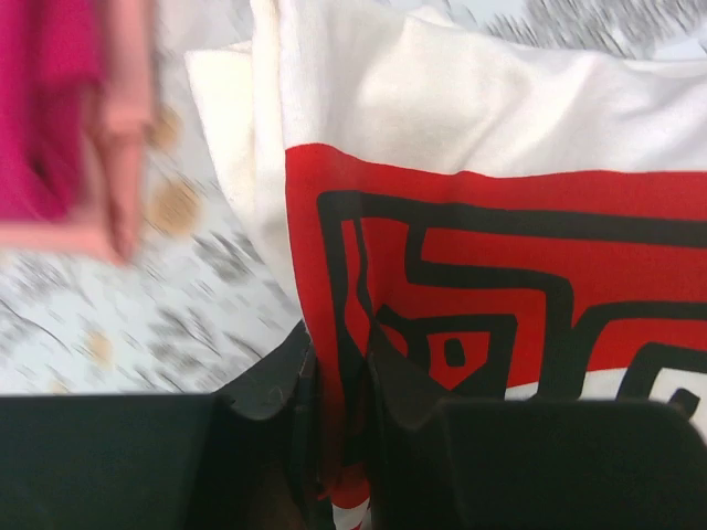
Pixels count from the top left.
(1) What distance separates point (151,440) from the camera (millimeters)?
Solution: 32 mm
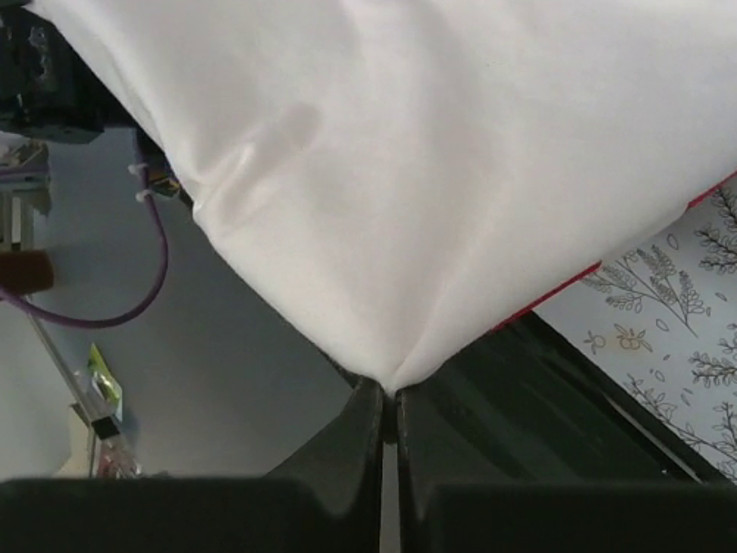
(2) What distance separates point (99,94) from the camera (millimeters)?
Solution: 433 mm
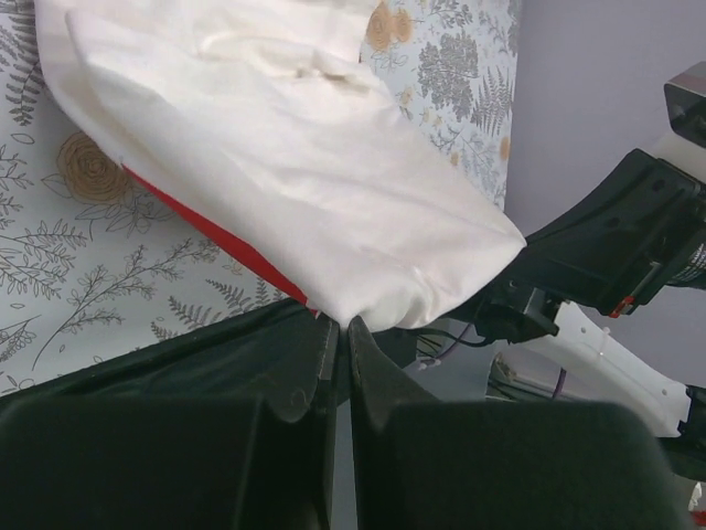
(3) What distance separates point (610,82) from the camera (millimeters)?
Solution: 633 mm
